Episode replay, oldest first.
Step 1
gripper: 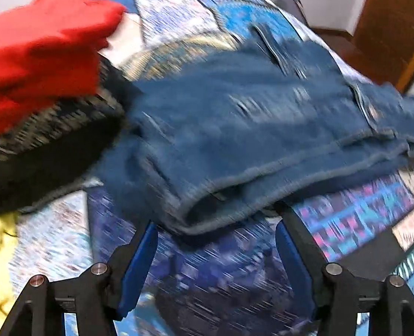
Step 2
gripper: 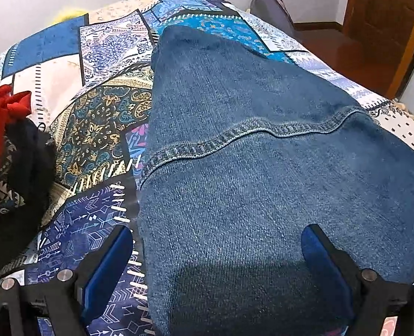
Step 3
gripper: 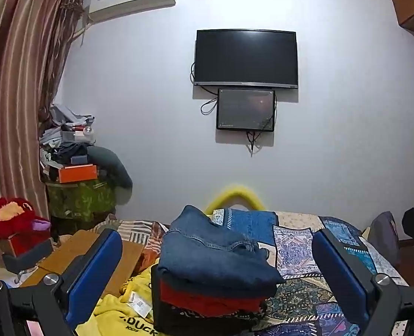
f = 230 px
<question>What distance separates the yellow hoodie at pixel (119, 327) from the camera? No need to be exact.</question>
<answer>Approx. 15 inches.</answer>
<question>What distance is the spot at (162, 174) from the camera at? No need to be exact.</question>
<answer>Approx. 67 inches.</answer>
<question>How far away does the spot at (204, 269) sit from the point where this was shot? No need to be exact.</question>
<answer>Approx. 14 inches.</answer>
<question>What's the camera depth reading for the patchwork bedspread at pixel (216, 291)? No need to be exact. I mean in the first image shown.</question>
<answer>Approx. 6 inches.</answer>
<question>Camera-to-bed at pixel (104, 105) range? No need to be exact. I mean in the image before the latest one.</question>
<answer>Approx. 11 inches.</answer>
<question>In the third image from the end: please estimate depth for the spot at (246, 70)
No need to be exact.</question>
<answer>Approx. 11 inches.</answer>
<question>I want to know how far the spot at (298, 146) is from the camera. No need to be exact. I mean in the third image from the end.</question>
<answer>Approx. 6 inches.</answer>
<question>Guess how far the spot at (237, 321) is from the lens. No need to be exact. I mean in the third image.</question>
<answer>Approx. 17 inches.</answer>
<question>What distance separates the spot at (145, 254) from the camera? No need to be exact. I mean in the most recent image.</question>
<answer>Approx. 38 inches.</answer>
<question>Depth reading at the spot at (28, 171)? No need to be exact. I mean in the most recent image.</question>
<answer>Approx. 52 inches.</answer>
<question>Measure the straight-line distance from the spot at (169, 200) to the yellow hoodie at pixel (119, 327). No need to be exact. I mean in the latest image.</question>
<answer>Approx. 53 inches.</answer>
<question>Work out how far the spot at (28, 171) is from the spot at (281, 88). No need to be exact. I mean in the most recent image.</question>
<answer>Approx. 76 inches.</answer>
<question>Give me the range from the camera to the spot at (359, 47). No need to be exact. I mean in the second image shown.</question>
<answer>Approx. 54 inches.</answer>
